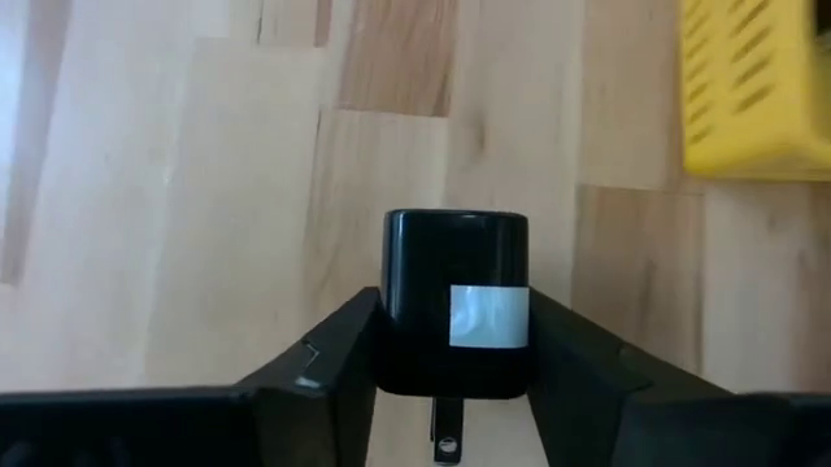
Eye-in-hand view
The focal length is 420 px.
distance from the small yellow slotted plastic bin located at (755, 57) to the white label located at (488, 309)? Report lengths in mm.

Roughly 89 millimetres

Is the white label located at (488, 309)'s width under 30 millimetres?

Yes

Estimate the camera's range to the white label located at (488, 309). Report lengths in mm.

Roughly 87 millimetres

